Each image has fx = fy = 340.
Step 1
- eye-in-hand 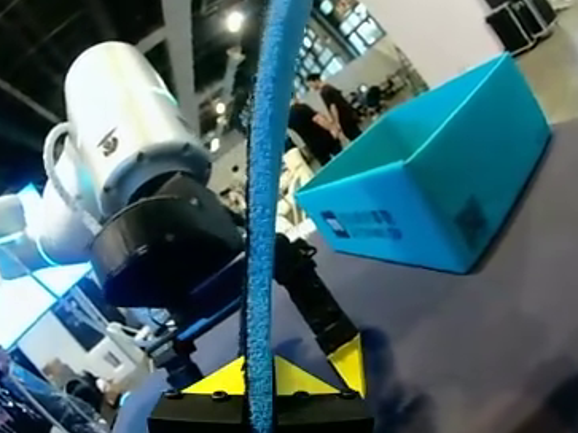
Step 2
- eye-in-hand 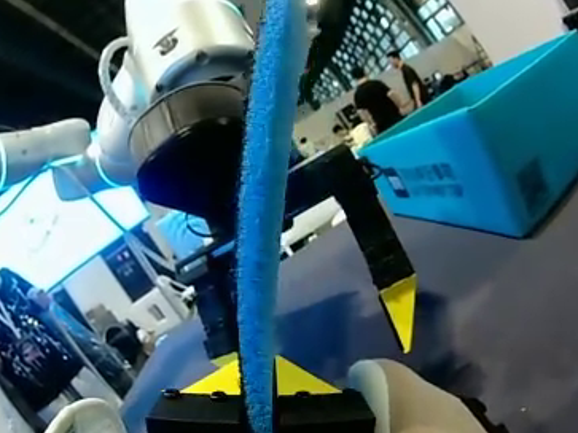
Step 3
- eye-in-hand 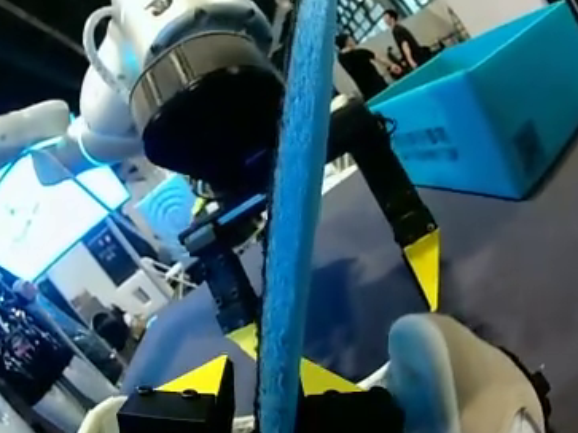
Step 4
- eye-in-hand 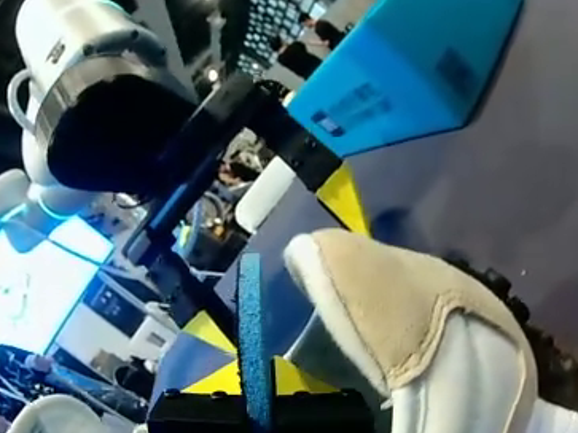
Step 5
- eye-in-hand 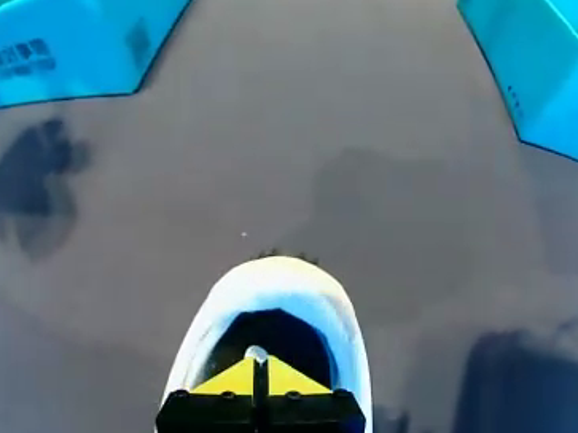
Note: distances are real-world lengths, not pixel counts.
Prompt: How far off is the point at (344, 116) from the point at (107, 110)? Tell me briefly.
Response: Best guess: 23.3 centimeters.

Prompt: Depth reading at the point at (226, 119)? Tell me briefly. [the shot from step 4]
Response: Its depth is about 16.6 centimeters.

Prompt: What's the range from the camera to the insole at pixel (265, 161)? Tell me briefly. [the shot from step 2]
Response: Depth: 6.9 centimeters.

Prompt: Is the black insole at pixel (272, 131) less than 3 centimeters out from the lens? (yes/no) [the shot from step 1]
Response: no

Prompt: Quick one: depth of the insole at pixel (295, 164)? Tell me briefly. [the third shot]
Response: I'd estimate 6.3 centimeters.

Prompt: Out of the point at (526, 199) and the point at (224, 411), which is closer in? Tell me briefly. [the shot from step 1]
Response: The point at (224, 411) is in front.

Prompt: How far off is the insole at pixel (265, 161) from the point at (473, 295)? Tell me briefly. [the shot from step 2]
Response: roughly 27.7 centimeters

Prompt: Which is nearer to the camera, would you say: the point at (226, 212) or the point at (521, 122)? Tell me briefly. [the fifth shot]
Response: It looks like the point at (226, 212) is nearer.

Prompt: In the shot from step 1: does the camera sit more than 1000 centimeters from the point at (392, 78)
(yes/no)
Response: no

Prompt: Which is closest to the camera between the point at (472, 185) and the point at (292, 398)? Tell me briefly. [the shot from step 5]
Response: The point at (292, 398) is nearer the lens.

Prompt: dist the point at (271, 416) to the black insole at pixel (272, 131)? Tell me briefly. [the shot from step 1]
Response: The distance is about 7.1 centimeters.

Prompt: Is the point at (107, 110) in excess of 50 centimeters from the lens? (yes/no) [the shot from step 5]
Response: no

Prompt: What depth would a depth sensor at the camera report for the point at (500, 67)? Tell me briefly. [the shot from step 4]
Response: 29.2 centimeters.

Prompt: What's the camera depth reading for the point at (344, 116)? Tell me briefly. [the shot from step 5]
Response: Approximately 29.1 centimeters.

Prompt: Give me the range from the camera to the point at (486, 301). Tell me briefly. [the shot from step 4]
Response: Close to 7.5 centimeters.

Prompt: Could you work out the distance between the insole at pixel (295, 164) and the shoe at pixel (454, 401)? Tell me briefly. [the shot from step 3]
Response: It comes to 7.1 centimeters.

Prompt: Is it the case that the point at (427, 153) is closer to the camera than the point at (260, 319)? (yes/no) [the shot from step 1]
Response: no

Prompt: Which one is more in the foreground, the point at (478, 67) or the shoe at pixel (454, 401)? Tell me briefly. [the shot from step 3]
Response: The shoe at pixel (454, 401) is closest.

